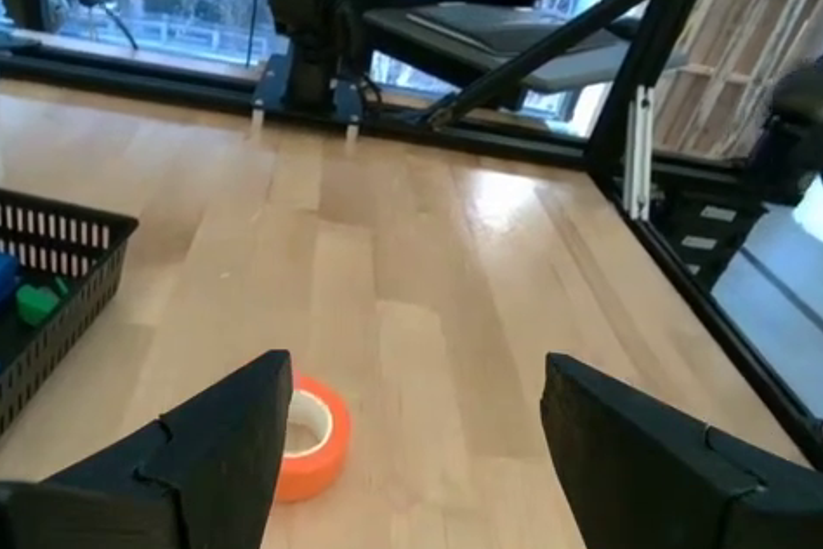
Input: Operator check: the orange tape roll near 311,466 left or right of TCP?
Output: Confirmed: left.
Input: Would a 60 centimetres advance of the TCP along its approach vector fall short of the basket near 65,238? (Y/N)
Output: N
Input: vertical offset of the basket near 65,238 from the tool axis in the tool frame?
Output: The gripper should go 42 millimetres down.
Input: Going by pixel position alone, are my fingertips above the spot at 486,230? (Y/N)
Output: N.
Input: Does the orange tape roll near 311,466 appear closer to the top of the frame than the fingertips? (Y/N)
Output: N.
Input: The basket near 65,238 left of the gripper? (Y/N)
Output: Y
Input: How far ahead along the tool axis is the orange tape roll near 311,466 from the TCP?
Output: 125 millimetres ahead.
